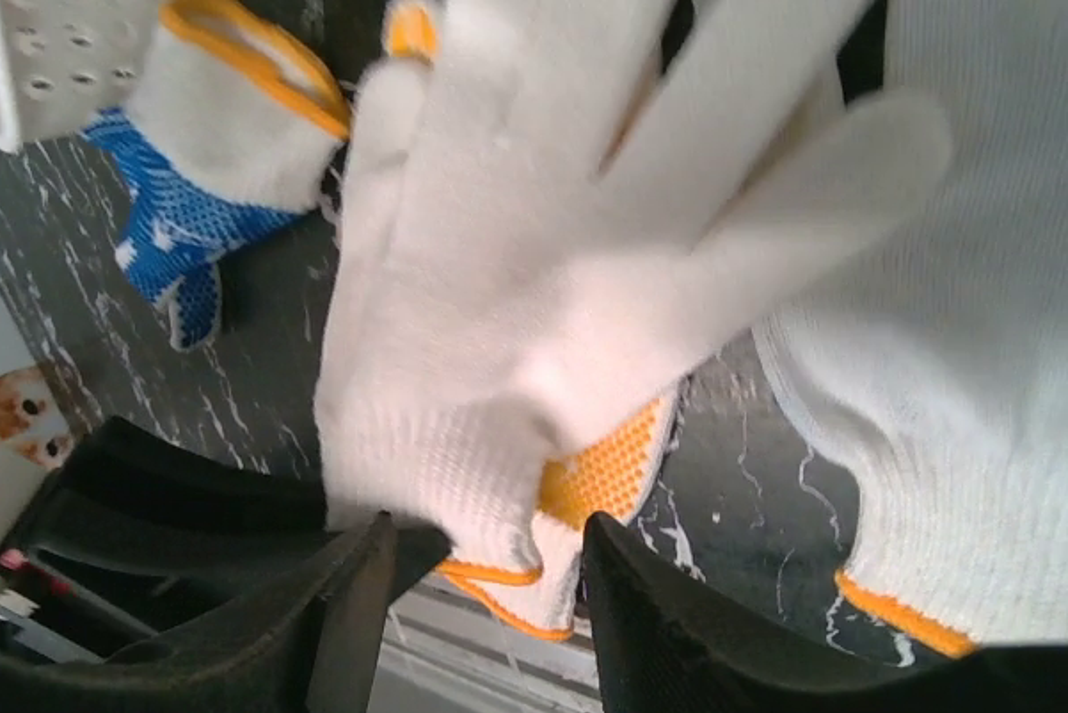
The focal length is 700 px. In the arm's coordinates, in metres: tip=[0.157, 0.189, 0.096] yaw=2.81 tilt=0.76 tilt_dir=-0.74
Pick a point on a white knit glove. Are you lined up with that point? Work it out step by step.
White knit glove: at (532, 285)
Spot straight below the gripper: (673, 390)
Error right in the picture ~ -0.041 m
Error up in the picture ~ 0.025 m
Picture right, in the arm's axes = (cos(yaw), sin(yaw)) = (cos(2.81), sin(2.81)) = (-0.946, 0.326)
Picture up, in the arm's axes = (-sin(yaw), cos(yaw)) = (-0.326, -0.946)
Move = error right * picture right + error up * picture up = -0.041 * (-0.946, 0.326) + 0.025 * (-0.326, -0.946) = (0.031, -0.037) m
Goal = tip + move = (0.157, 0.189) + (0.031, -0.037) = (0.188, 0.152) m
Distance to move = sqrt(0.031**2 + (-0.037)**2) = 0.048 m
Lined up (within 0.02 m)? 0.048 >= 0.02, so no
